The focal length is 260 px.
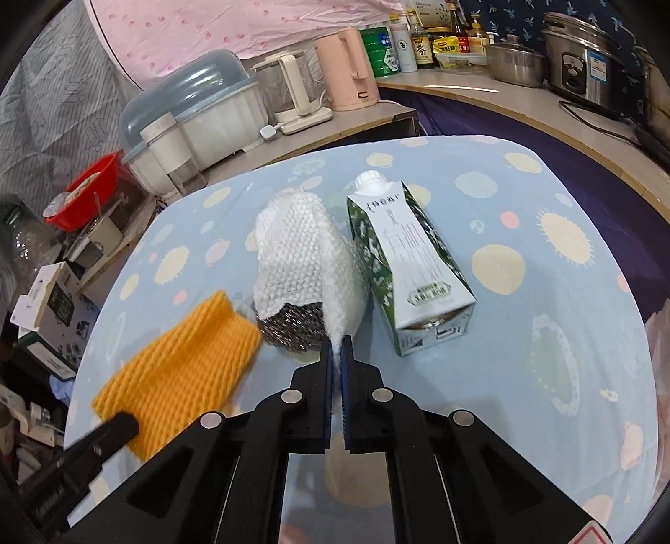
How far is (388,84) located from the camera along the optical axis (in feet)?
1.814

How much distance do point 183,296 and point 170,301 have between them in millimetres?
21

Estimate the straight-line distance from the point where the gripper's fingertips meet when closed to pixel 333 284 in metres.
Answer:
0.035

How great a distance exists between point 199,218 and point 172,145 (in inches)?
9.71

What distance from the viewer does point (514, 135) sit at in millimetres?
352

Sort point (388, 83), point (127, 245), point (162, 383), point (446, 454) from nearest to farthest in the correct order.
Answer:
point (446, 454) < point (162, 383) < point (127, 245) < point (388, 83)

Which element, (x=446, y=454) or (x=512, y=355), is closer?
(x=446, y=454)

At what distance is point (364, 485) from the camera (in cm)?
11.0

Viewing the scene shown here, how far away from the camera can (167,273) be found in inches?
11.09

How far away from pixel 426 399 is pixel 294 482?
9.3 cm

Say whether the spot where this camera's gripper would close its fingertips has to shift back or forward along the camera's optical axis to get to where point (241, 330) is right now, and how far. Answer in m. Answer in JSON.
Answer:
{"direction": "forward", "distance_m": 0.051}

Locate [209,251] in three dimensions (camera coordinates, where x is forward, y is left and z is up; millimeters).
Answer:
(278, 150, 35)

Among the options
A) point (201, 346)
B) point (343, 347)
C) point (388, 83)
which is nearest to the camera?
point (343, 347)

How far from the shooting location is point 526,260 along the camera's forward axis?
0.546ft

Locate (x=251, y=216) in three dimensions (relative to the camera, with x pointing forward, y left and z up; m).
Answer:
(0.295, 0.103, 0.079)

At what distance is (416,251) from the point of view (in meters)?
0.142

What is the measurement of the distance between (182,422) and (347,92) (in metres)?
0.751

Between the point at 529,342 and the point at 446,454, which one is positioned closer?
the point at 446,454

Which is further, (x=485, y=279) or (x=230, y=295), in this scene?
(x=230, y=295)

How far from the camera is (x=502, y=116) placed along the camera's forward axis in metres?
0.328

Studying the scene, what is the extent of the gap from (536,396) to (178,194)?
74.4 cm

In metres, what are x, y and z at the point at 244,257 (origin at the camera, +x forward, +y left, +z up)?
(0.251, 0.093, 0.024)

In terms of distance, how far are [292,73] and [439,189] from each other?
486 millimetres

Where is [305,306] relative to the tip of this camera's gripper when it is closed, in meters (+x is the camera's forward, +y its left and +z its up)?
(0.006, 0.017, 0.023)

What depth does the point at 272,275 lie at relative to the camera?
0.144m

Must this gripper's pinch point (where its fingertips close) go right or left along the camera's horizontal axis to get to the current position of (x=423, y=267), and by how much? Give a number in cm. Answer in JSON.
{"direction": "right", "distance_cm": 4.6}

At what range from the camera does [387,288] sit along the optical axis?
135mm
